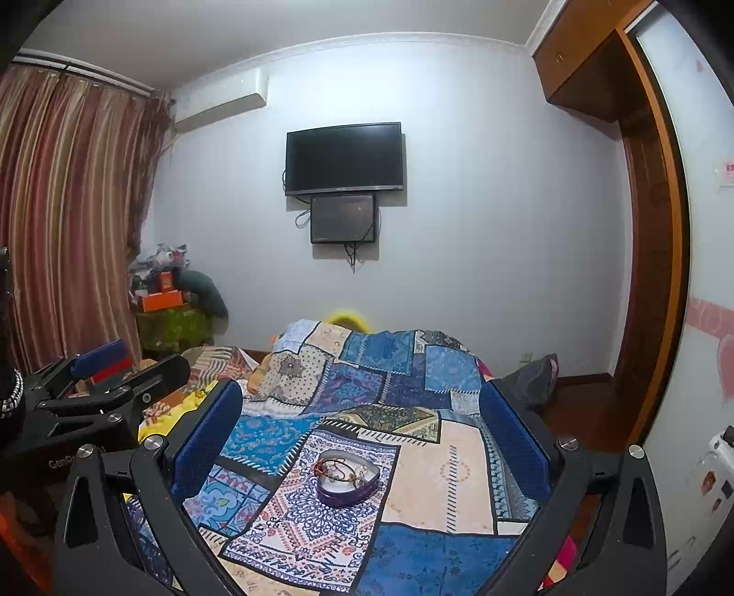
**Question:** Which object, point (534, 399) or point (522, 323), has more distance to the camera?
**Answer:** point (522, 323)

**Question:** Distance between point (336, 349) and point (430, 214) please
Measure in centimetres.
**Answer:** 103

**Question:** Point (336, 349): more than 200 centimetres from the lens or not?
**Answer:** nope

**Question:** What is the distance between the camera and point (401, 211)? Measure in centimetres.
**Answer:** 161

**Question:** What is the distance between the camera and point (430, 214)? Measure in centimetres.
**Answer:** 159

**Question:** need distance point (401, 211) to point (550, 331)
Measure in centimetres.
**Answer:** 128

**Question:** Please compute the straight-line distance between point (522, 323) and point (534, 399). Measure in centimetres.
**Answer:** 51

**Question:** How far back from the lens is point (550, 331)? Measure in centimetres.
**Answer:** 159

